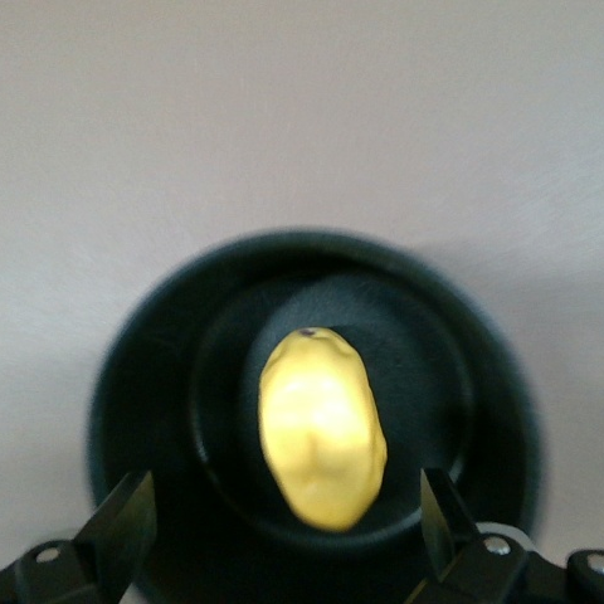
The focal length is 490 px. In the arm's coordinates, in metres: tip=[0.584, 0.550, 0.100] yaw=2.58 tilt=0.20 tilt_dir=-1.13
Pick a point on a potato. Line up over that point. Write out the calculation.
Potato: at (320, 428)
Spot straight below the gripper: (306, 450)
Error right in the image ≈ 0.005 m
Error up in the image ≈ 0.008 m
Image right, in the arm's axes = (cos(yaw), sin(yaw)) = (cos(2.58), sin(2.58)) = (-0.846, 0.533)
Image up, in the arm's axes = (-sin(yaw), cos(yaw)) = (-0.533, -0.846)
Move = error right × image right + error up × image up = 0.005 × (-0.846, 0.533) + 0.008 × (-0.533, -0.846) = (-0.008, -0.004) m
Goal = tip + move = (0.584, 0.550) + (-0.008, -0.004) = (0.576, 0.546) m
Length of the move = √((-0.008)² + (-0.004)²) = 0.009 m
Already lined up (within 0.02 m)? 0.009 < 0.02, so yes
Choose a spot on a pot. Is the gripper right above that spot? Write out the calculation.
Pot: at (141, 378)
Spot straight below the gripper: (306, 450)
Error right in the image ≈ -0.071 m
Error up in the image ≈ 0.028 m
Image right, in the arm's axes = (cos(yaw), sin(yaw)) = (cos(2.58), sin(2.58)) = (-0.846, 0.533)
Image up, in the arm's axes = (-sin(yaw), cos(yaw)) = (-0.533, -0.846)
Move = error right × image right + error up × image up = -0.071 × (-0.846, 0.533) + 0.028 × (-0.533, -0.846) = (0.045, -0.062) m
Goal = tip + move = (0.584, 0.550) + (0.045, -0.062) = (0.629, 0.488) m
Length of the move = √(0.045² + (-0.062)²) = 0.077 m
Lined up (within 0.02 m)? 0.077 ≥ 0.02, so no
